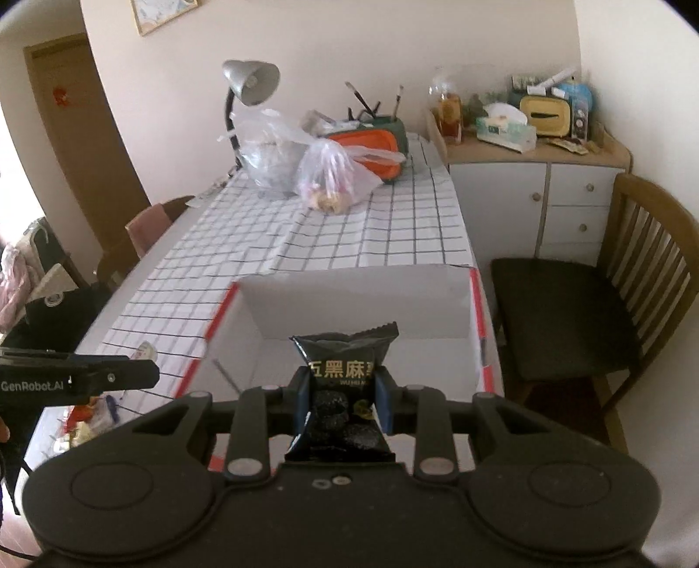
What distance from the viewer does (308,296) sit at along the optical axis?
14.80 inches

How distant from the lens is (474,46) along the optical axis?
74.6cm

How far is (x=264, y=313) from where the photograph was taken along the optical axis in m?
0.41

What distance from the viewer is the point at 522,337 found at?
2.312 feet

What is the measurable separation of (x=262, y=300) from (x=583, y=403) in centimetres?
113.1

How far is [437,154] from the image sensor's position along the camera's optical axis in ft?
2.61

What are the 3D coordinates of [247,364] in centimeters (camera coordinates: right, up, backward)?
(-12.0, -8.5, -39.2)

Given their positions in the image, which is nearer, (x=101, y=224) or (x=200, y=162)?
(x=200, y=162)

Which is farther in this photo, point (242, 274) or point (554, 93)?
point (554, 93)

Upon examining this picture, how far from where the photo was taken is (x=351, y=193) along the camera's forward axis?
0.64 meters

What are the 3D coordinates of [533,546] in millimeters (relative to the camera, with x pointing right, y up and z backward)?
(29, -38, -32)

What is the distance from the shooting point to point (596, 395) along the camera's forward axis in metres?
0.88

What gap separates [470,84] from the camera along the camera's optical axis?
0.82 metres

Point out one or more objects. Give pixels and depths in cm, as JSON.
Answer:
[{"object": "wooden chair", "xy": [582, 313], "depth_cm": 70.5}, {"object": "cluttered cabinet", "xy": [538, 191], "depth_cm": 74.0}, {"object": "black snack packet", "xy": [345, 372], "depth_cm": 12.4}]

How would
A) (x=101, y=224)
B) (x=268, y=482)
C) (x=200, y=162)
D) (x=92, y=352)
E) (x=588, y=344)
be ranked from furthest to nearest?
1. (x=101, y=224)
2. (x=200, y=162)
3. (x=588, y=344)
4. (x=92, y=352)
5. (x=268, y=482)

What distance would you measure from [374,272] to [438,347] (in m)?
0.12

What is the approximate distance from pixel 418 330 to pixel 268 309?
18.7 cm

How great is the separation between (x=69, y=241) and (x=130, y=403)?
203.9cm
